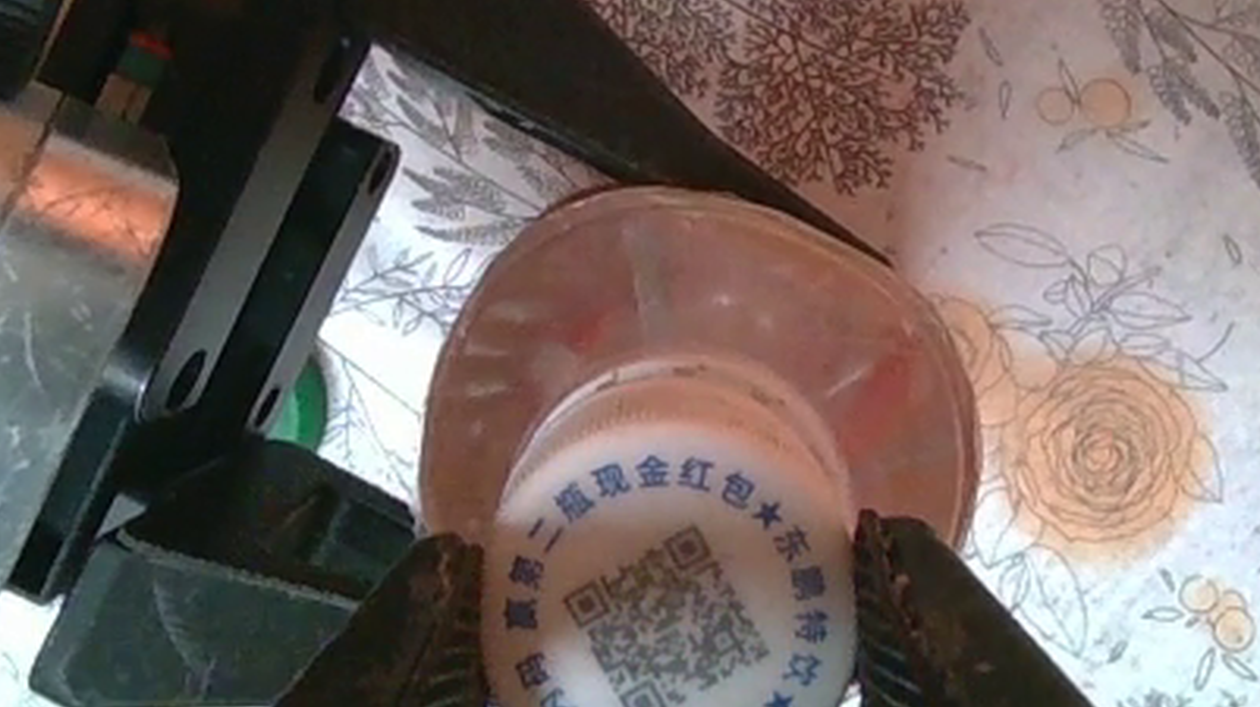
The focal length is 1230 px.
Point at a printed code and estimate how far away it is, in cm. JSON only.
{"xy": [673, 636], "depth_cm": 8.7}
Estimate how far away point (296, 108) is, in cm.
13.5
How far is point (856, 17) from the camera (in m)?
0.279
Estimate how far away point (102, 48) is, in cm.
13.0
